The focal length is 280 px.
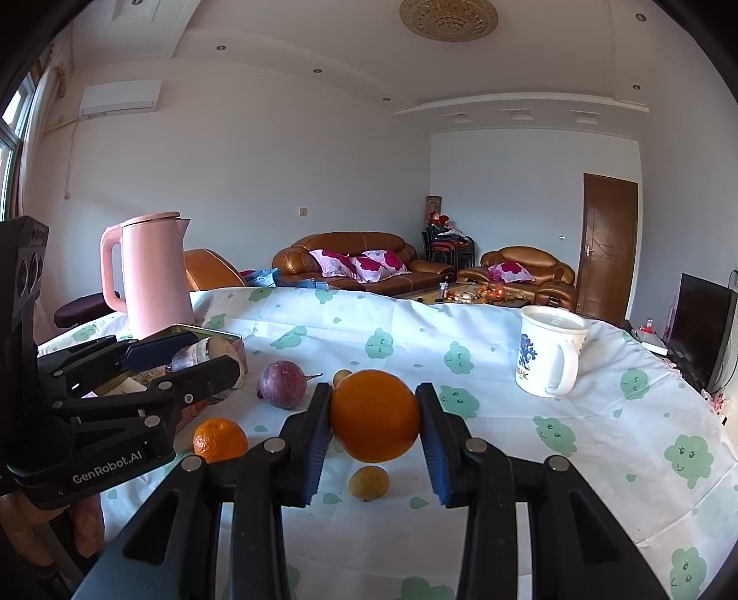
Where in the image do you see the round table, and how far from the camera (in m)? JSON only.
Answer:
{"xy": [599, 439], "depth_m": 0.205}

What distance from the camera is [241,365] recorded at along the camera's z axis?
0.318m

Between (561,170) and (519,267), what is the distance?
5.725 feet

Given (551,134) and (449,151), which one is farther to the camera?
(449,151)

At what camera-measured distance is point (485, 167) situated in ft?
12.290

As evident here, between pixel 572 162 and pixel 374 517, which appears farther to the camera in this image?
pixel 572 162

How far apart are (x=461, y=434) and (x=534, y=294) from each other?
3.243 meters

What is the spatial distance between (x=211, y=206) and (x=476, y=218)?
3679 millimetres

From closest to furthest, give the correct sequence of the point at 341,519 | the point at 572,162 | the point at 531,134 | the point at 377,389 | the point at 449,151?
the point at 377,389
the point at 341,519
the point at 572,162
the point at 531,134
the point at 449,151

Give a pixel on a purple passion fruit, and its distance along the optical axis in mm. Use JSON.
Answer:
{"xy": [282, 385], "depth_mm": 261}

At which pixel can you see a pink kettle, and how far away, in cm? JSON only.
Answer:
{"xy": [152, 273], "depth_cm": 37.0}

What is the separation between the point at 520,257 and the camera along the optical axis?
336.0 cm

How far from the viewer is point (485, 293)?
2.017 meters

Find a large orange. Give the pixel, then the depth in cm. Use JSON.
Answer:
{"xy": [374, 415], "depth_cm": 9.9}

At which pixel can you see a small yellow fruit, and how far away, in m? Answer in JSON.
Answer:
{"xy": [368, 482], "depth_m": 0.173}

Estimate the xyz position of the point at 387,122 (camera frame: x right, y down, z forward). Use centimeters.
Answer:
(23.0, -287.7, 344.4)

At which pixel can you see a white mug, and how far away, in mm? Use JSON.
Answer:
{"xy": [548, 356], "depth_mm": 280}

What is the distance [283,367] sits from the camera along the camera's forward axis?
10.77 inches

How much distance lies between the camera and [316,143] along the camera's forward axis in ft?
9.075

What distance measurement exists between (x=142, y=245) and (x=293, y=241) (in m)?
2.682

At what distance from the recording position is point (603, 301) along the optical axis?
3.021 m

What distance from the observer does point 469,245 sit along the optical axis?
13.224 ft

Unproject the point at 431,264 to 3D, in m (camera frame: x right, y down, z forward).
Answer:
(0.789, -0.705, 3.633)
